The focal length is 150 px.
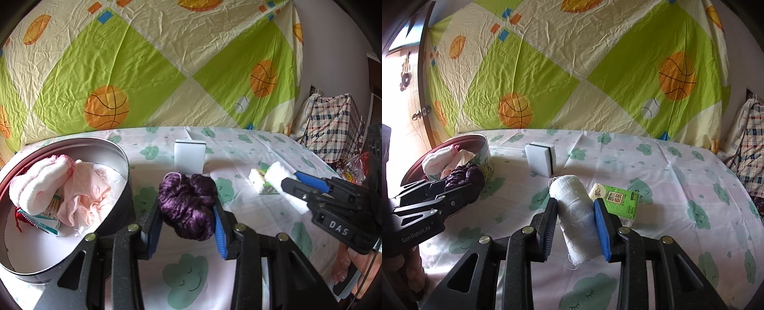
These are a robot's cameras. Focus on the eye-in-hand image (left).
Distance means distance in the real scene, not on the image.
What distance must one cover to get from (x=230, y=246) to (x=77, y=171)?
7.20 inches

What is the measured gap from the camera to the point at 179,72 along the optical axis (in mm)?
358

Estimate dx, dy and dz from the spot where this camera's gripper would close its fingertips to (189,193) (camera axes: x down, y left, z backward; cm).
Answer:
(-1.2, -0.2, 2.1)

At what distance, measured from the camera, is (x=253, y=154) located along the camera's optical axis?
13.90 inches

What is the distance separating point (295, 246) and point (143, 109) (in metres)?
0.452

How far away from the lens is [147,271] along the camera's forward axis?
11.6 cm

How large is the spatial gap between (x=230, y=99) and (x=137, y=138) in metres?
0.334

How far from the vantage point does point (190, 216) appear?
9.0 centimetres

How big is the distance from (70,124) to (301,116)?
0.960 metres

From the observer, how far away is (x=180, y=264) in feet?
0.421

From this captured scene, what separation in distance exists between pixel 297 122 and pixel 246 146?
433 mm

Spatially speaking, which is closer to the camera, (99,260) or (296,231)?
(99,260)

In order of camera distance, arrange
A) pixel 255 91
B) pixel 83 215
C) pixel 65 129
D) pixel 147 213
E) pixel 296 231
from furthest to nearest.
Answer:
1. pixel 255 91
2. pixel 65 129
3. pixel 296 231
4. pixel 83 215
5. pixel 147 213

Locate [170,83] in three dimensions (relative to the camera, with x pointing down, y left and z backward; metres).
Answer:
(-0.231, 0.046, -0.374)

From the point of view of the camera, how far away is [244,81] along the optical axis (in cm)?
42.4

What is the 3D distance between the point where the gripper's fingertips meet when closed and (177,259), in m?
0.071

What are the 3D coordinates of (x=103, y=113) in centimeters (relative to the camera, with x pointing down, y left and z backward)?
(-14.8, 24.9, -36.8)

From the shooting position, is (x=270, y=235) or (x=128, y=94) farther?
(x=128, y=94)

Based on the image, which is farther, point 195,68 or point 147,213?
point 195,68

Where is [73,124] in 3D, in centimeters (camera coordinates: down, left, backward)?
(-12.4, 36.2, -35.2)

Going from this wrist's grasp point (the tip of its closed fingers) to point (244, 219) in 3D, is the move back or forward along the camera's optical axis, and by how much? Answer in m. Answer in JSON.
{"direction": "forward", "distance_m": 0.052}

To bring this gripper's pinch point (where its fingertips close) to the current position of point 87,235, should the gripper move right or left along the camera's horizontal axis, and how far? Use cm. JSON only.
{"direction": "left", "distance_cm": 5.8}

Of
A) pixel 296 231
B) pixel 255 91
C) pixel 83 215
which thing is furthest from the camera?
pixel 255 91

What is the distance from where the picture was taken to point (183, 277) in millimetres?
115

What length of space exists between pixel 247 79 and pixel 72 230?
0.601m

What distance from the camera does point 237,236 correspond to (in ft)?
0.234

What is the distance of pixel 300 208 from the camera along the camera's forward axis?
13.8 cm
